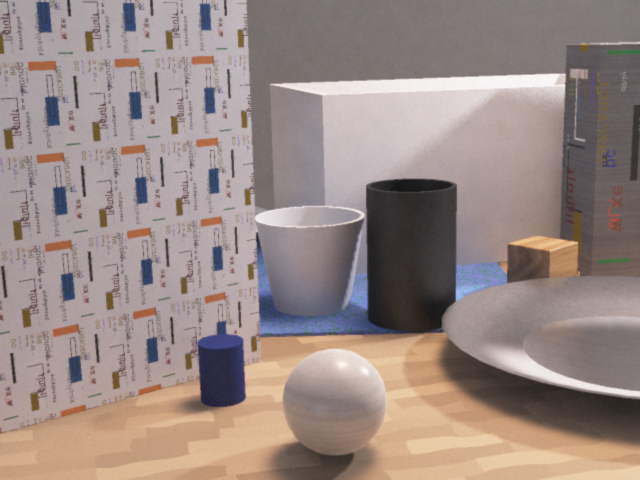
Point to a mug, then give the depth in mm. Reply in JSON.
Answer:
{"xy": [411, 252], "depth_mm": 666}

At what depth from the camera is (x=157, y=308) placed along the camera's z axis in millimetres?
573

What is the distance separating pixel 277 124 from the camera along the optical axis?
1.029m

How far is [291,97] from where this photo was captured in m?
0.941

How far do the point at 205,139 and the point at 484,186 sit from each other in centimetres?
37.1

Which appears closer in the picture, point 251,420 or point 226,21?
point 251,420

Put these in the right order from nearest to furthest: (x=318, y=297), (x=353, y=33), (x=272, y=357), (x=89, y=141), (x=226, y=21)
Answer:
(x=89, y=141) < (x=226, y=21) < (x=272, y=357) < (x=318, y=297) < (x=353, y=33)

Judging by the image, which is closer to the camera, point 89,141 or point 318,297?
point 89,141

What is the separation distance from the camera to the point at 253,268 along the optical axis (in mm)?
614

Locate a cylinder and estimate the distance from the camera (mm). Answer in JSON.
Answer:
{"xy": [221, 370], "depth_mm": 548}

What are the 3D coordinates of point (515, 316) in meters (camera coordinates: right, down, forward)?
(0.148, 0.058, 0.677)

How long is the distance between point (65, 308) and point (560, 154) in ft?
1.746

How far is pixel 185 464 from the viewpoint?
478 mm

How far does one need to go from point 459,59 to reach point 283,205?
3162 mm

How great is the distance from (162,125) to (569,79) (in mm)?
438

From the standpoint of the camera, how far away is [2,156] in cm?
49.7

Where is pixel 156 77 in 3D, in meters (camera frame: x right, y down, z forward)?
(-0.100, -0.100, 0.547)

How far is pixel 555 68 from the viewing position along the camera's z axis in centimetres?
394.1

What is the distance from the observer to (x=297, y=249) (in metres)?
0.703
